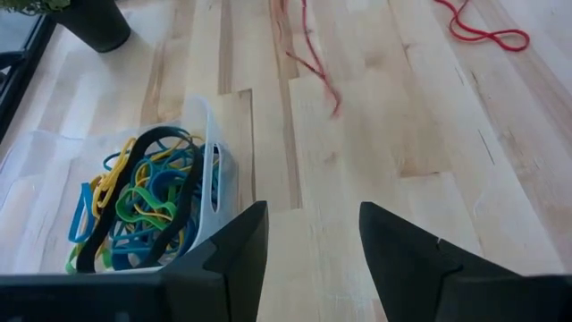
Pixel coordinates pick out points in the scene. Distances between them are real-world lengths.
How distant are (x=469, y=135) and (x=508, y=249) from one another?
0.100m

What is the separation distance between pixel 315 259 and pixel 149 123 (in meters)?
0.255

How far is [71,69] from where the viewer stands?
1.429ft

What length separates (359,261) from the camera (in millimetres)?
229

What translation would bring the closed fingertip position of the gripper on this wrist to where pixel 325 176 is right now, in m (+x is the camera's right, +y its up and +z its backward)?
(0.024, 0.007, -0.160)

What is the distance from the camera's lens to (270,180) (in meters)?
0.280

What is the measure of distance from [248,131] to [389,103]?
0.488ft

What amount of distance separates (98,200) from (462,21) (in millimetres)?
411

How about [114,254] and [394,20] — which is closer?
[114,254]

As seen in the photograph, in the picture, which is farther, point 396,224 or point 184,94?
point 184,94

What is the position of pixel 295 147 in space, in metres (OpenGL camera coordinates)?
(0.007, 0.017, -0.290)

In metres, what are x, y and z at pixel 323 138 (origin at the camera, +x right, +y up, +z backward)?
(0.035, 0.025, -0.288)

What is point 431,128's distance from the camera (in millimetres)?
269

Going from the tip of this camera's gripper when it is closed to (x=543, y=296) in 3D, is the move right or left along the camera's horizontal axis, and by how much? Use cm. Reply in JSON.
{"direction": "right", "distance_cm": 2.4}

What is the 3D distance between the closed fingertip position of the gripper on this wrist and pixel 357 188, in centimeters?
15.7

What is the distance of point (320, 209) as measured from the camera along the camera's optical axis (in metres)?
0.256

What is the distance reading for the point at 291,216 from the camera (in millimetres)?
258

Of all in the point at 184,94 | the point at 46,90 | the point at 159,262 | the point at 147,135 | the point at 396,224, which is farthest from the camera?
the point at 46,90

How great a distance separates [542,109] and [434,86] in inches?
3.56

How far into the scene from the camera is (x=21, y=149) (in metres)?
0.378

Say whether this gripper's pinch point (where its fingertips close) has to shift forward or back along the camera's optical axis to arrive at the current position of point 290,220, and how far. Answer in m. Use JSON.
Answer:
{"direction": "forward", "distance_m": 0.147}

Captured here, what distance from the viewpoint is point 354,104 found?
29.9 cm

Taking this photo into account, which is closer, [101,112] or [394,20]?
[394,20]

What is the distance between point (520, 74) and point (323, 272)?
26.3 centimetres

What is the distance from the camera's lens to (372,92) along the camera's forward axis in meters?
0.301

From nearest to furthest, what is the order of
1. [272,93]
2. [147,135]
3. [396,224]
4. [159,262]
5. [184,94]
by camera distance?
1. [396,224]
2. [159,262]
3. [147,135]
4. [272,93]
5. [184,94]

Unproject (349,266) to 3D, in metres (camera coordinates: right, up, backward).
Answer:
(0.048, -0.081, -0.230)
